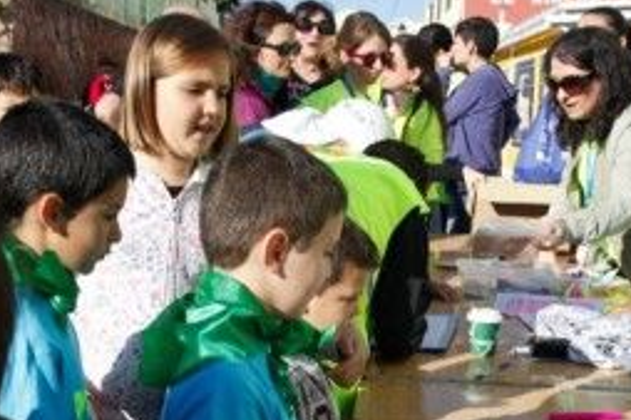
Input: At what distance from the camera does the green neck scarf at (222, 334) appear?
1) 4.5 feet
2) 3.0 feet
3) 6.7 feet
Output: 3)
